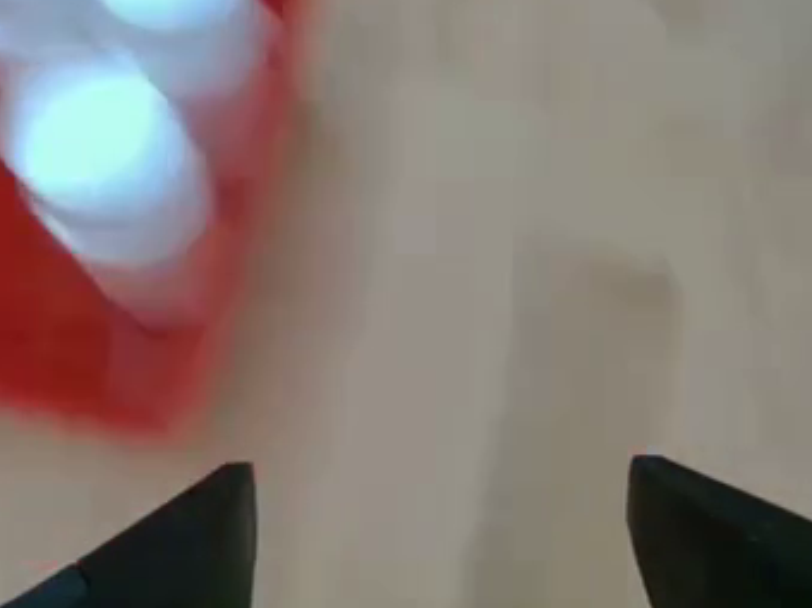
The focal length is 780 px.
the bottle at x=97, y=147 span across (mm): 36
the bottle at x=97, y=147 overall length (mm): 62
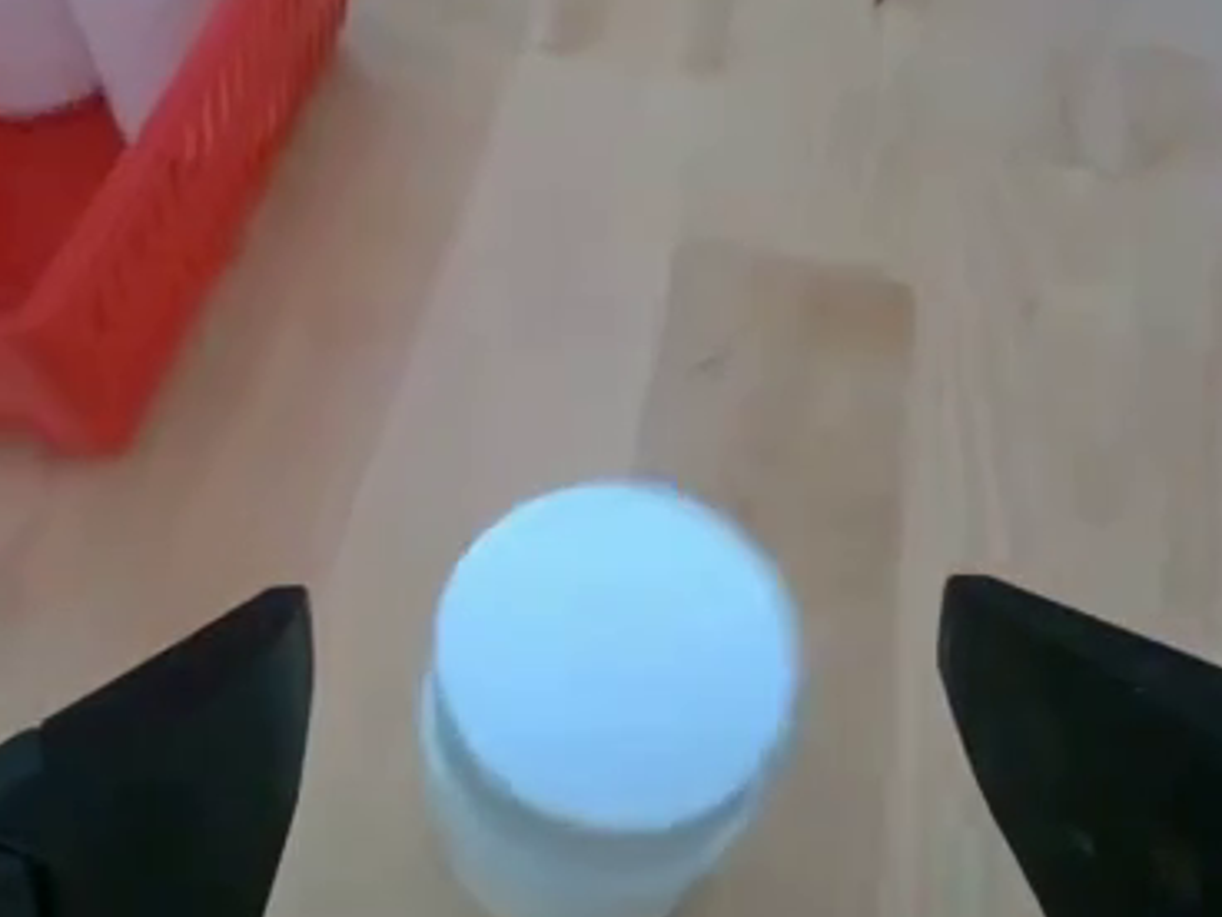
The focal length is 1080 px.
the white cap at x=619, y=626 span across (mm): 34
